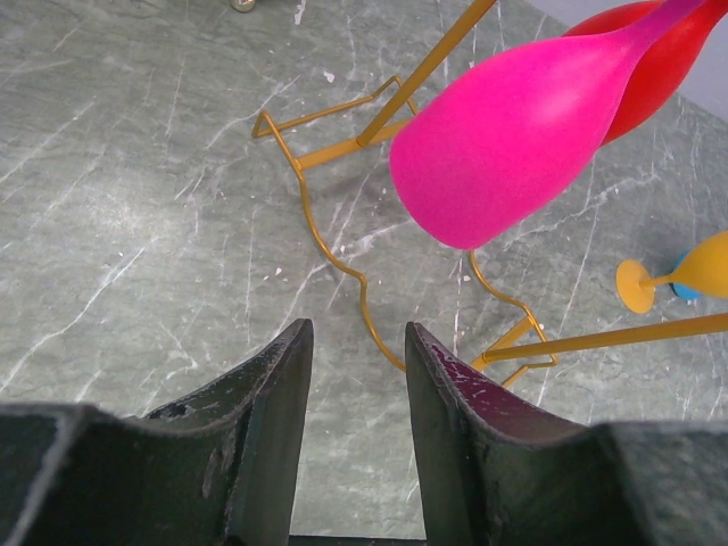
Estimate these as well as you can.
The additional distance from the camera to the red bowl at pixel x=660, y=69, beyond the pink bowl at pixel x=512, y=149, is 2.2 inches.
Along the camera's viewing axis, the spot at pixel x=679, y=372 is 23.3 inches out.
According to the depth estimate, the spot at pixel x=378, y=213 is 17.8 inches from the camera.
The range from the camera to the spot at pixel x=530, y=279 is 20.4 inches.
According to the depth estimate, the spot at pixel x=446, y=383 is 3.8 inches from the camera.
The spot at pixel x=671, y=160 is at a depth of 27.9 inches.
